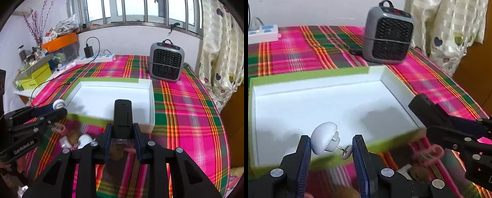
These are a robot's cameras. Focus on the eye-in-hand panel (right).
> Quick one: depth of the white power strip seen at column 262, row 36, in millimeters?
346 millimetres
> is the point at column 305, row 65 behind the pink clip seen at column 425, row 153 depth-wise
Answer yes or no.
Yes
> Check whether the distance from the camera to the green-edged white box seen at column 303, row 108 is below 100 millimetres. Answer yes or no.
No
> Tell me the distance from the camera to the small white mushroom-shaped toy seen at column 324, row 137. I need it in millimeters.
108 millimetres
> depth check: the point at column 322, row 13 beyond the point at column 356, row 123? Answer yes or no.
Yes
